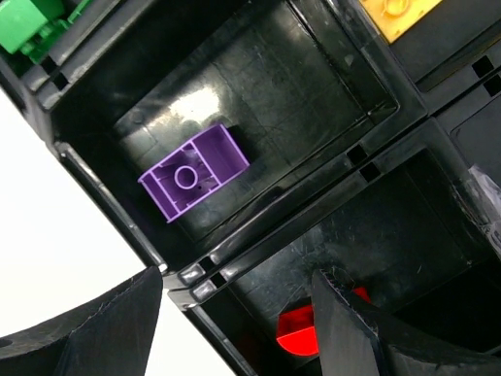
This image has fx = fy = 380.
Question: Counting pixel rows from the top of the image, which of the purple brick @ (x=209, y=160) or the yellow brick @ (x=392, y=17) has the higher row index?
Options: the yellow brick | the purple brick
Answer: the purple brick

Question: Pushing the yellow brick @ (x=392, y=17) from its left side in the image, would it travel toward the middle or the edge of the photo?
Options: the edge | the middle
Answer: the edge

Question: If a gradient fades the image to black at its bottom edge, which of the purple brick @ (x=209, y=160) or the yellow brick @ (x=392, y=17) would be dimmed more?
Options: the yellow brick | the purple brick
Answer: the purple brick

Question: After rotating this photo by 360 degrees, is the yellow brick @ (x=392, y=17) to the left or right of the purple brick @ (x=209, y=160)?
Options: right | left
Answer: right

